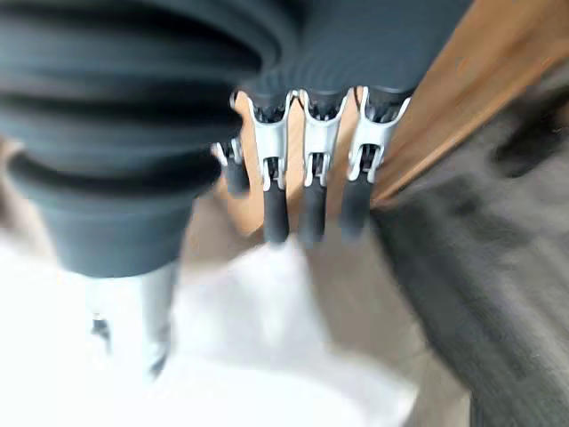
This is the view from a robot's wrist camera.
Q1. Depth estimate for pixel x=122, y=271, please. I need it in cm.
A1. 9.6

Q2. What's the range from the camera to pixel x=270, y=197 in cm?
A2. 12.5

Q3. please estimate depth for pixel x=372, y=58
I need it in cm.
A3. 6.5

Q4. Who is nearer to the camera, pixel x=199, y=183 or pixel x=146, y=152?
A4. pixel x=146, y=152

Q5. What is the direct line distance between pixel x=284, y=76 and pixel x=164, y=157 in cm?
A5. 3.5

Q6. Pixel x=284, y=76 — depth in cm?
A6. 6.7

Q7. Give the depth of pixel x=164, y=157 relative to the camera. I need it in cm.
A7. 7.0

